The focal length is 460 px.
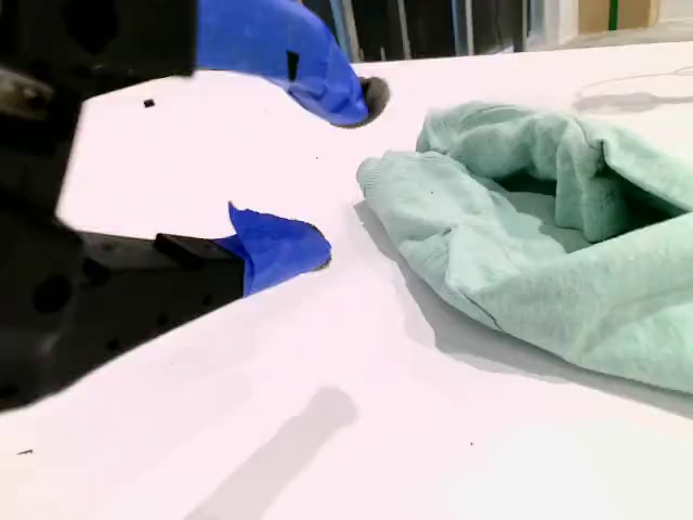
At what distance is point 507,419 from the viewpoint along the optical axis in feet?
0.355

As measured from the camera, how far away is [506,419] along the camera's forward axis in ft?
0.356

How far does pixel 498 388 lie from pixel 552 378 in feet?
0.044

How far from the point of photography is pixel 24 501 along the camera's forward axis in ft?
0.385

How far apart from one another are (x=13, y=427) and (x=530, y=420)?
0.146m

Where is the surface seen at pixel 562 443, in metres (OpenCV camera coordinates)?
(0.041, 0.045, 0.101)

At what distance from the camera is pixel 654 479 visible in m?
0.092

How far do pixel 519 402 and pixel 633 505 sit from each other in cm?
2.9

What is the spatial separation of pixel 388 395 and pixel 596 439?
0.157 ft

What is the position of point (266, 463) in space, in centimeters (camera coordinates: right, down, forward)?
(-2.4, 5.5, 11.1)

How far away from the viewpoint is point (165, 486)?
0.111 meters

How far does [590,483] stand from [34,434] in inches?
5.76

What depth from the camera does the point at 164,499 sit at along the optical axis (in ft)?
0.353

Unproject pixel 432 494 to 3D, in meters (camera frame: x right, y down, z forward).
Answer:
(0.012, 0.055, 0.096)

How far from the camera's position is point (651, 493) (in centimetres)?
9.0

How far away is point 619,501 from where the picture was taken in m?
0.089

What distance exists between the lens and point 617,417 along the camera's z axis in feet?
0.346
